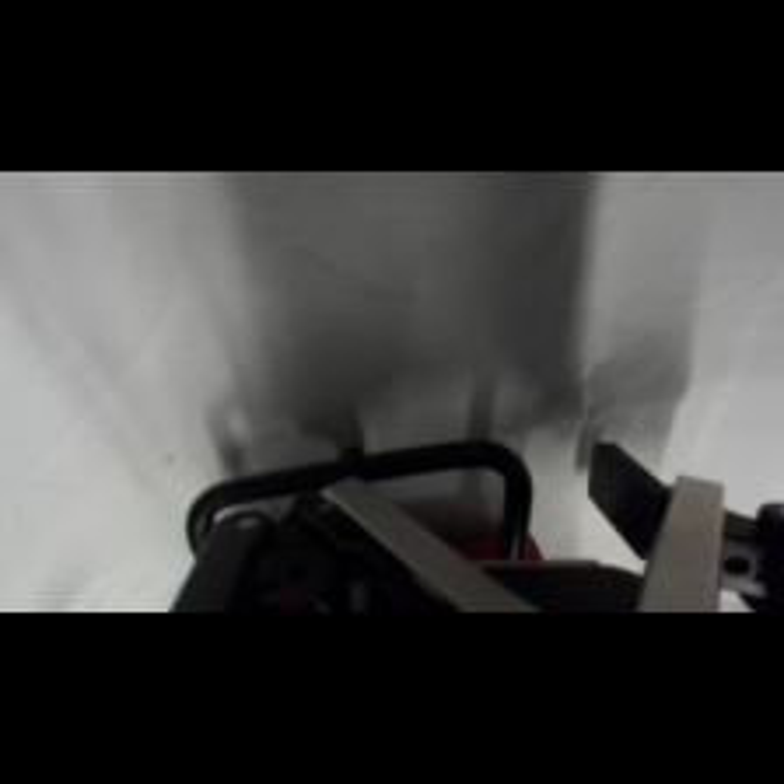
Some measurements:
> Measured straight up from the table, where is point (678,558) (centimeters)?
About 7.9 centimeters
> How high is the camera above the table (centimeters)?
About 13.6 centimeters
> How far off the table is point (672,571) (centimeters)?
About 8.2 centimeters
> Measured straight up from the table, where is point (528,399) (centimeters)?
About 0.0 centimeters
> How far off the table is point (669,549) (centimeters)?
About 7.6 centimeters
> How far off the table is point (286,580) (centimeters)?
About 6.3 centimeters
